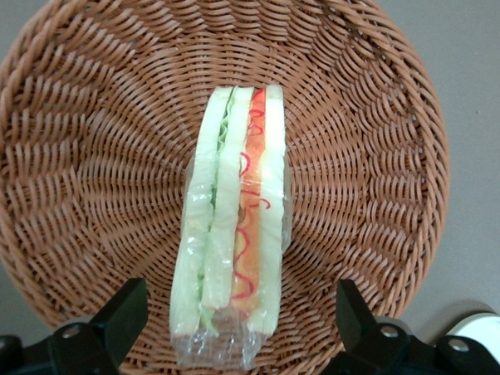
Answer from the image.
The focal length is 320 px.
To point straight at the basket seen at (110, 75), the robot's hand shifts in its camera picture up.
The off-center distance of the basket from the gripper centerline is 9.9 cm to the left.
Counting only the direction the gripper points, the basket is ahead of the jaw tips by 8.3 cm.
